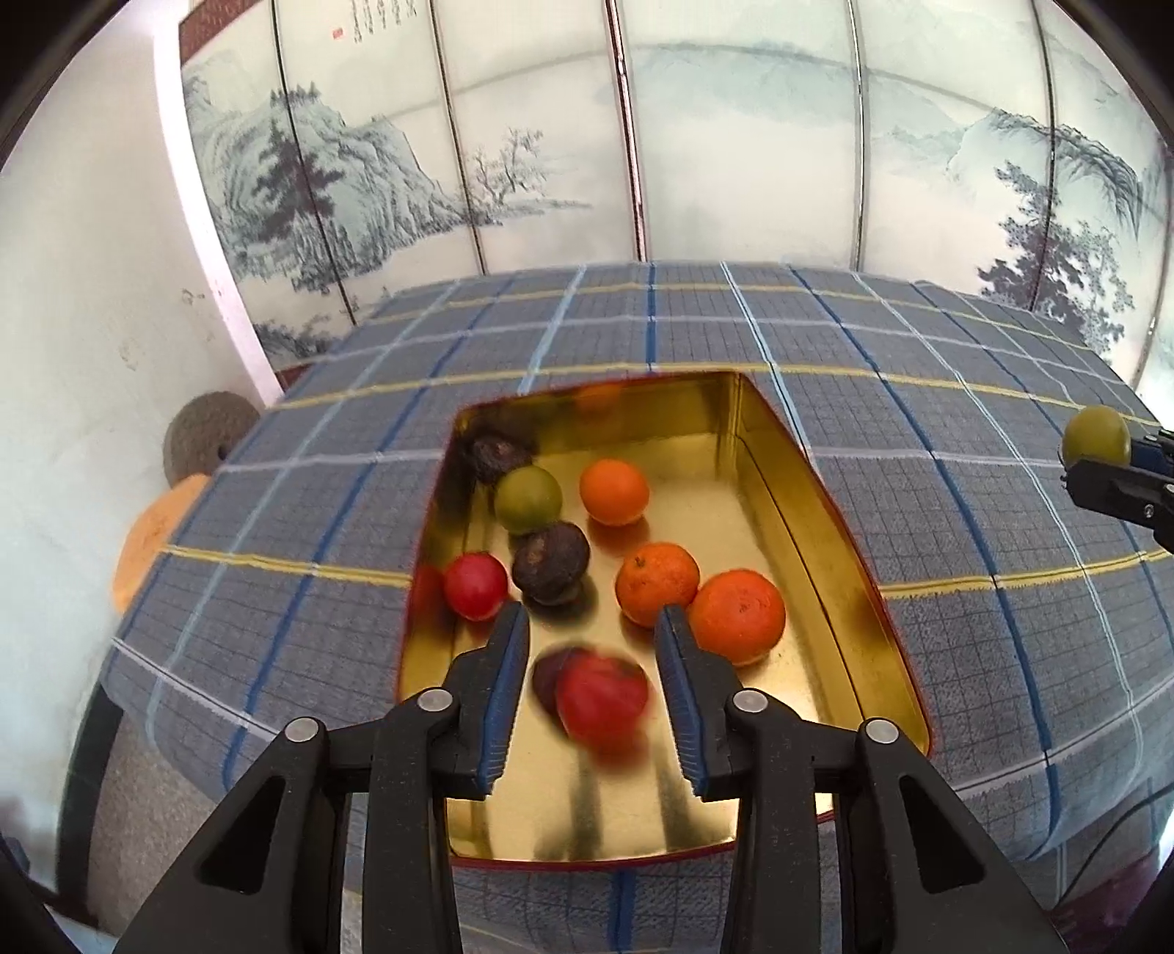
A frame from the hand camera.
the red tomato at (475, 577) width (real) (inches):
1.2
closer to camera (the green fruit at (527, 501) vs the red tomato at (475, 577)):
red tomato
